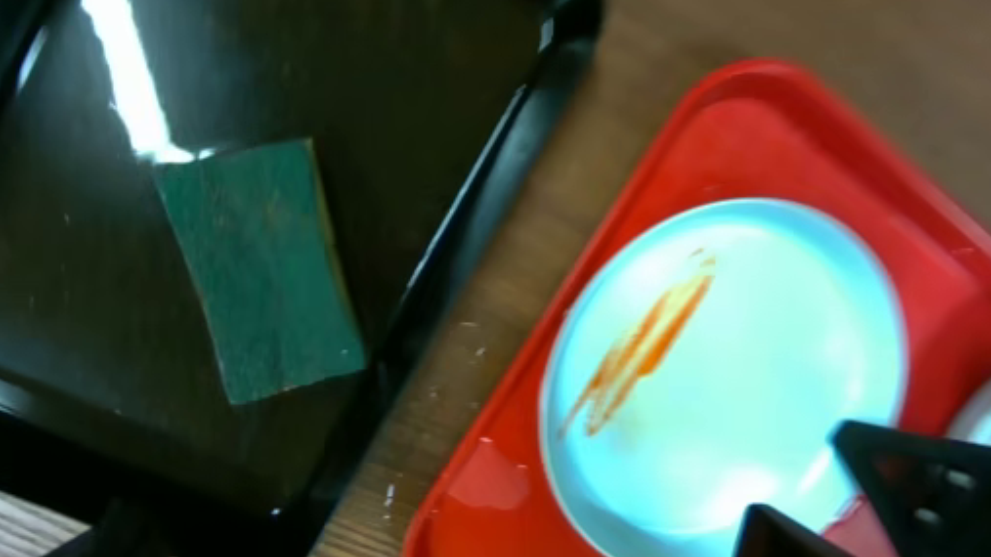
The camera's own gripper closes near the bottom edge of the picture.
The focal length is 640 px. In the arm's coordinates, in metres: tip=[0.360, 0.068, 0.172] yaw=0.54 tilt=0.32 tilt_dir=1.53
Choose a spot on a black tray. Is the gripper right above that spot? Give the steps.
Black tray: at (22, 356)
Going straight down, the gripper lands at: (372, 314)
Error right in the image ≈ -0.139 m
Error up in the image ≈ -0.014 m
Image right, in the arm's axes = (cos(yaw), sin(yaw)) = (cos(0.54), sin(0.54)) = (0.858, 0.514)
Image up, in the arm's axes = (-sin(yaw), cos(yaw)) = (-0.514, 0.858)
Move = error right × image right + error up × image up = -0.139 × (0.858, 0.514) + (-0.014) × (-0.514, 0.858) = (-0.112, -0.083) m
Target = tip + move = (0.360, 0.068) + (-0.112, -0.083) = (0.248, -0.015) m
Distance to move = √((-0.112)² + (-0.083)²) = 0.139 m
Lined up (within 0.02 m)? 0.139 ≥ 0.02, so no
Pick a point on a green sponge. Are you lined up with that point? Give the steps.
Green sponge: at (243, 196)
Going straight down, the gripper lands at: (372, 314)
Error right in the image ≈ -0.047 m
Error up in the image ≈ 0.049 m
Image right, in the arm's axes = (cos(yaw), sin(yaw)) = (cos(0.54), sin(0.54)) = (0.858, 0.514)
Image up, in the arm's axes = (-sin(yaw), cos(yaw)) = (-0.514, 0.858)
Move = error right × image right + error up × image up = -0.047 × (0.858, 0.514) + 0.049 × (-0.514, 0.858) = (-0.066, 0.018) m
Target = tip + move = (0.360, 0.068) + (-0.066, 0.018) = (0.294, 0.086) m
Distance to move = √((-0.066)² + 0.018²) = 0.068 m
Lined up (within 0.02 m)? 0.068 ≥ 0.02, so no
